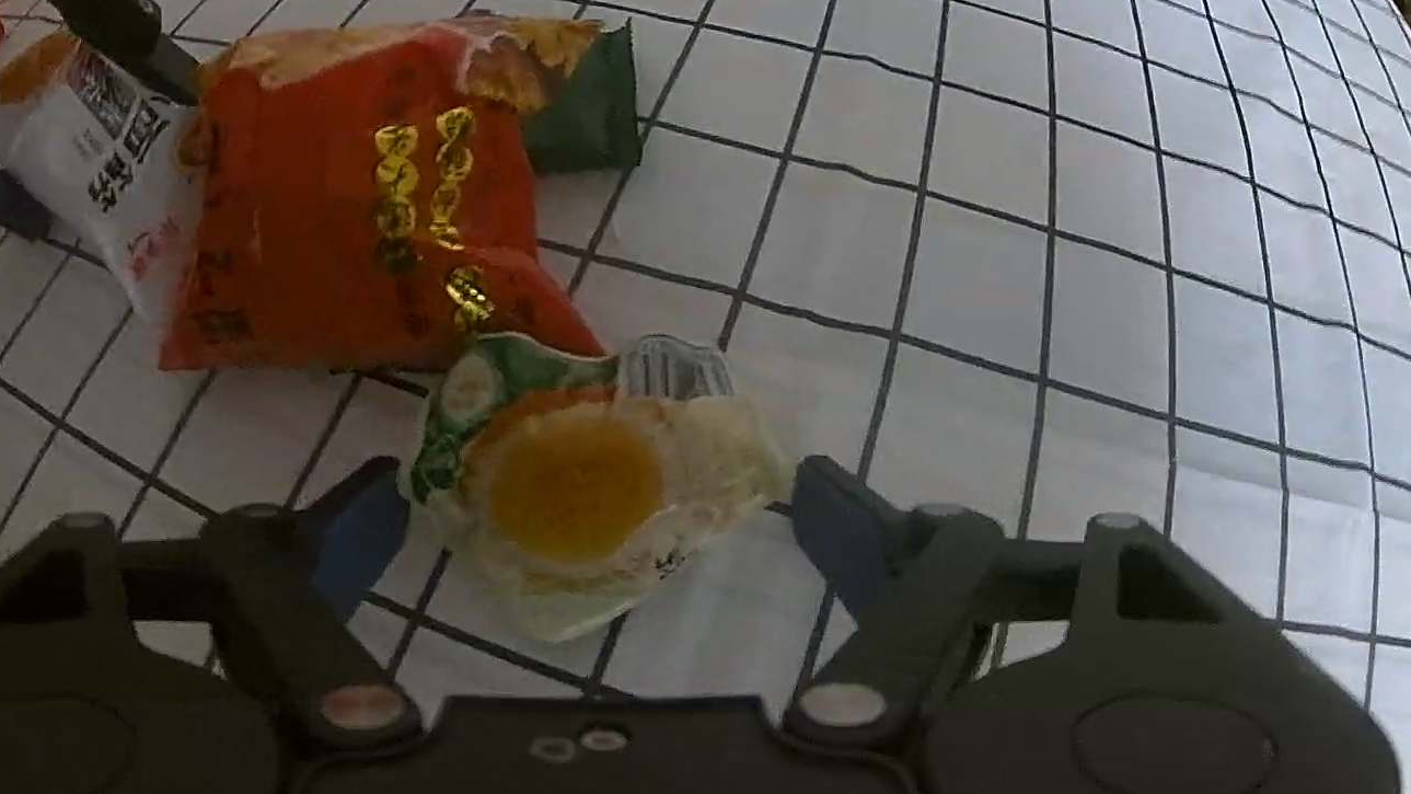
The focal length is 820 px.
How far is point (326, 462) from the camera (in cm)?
16.8
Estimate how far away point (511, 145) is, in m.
0.157
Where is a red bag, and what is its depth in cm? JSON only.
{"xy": [370, 194], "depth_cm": 14.0}
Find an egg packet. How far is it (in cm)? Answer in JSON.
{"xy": [594, 479], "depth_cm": 13.1}
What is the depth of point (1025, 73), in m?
0.225
